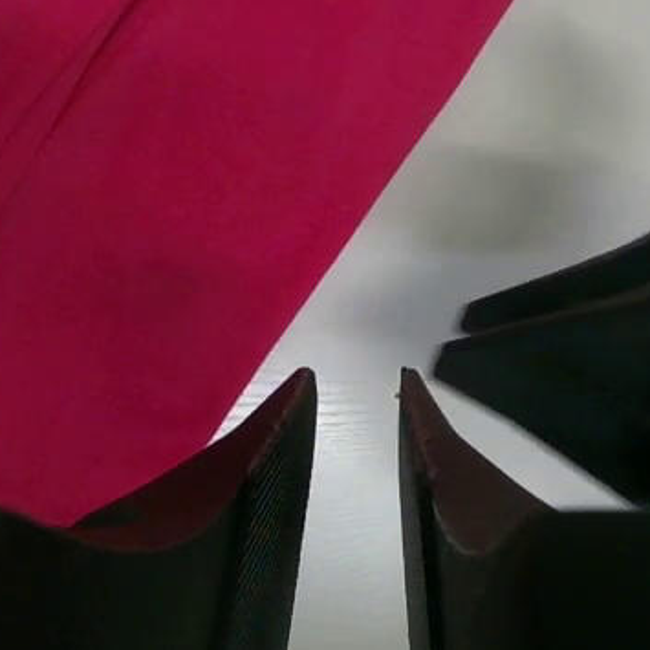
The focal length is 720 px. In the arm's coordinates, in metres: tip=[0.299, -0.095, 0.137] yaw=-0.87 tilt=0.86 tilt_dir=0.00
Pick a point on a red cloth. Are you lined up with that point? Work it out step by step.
Red cloth: pixel (112, 90)
Spot straight below the gripper: (148, 272)
Offset right in the picture ≈ -0.008 m
Offset up in the picture ≈ 0.060 m
Picture right, in the arm's axes = (cos(yaw), sin(yaw)) = (cos(-0.87), sin(-0.87)) = (0.645, -0.764)
Picture up, in the arm's axes = (-sin(yaw), cos(yaw)) = (0.764, 0.645)
Move = offset right * picture right + offset up * picture up = -0.008 * (0.645, -0.764) + 0.060 * (0.764, 0.645) = (0.041, 0.045) m
Goal = tip + move = (0.299, -0.095) + (0.041, 0.045) = (0.340, -0.050) m
Length of the move = sqrt(0.041^2 + 0.045^2) = 0.061 m
Lined up (within 0.02 m)? 0.061 >= 0.02, so no
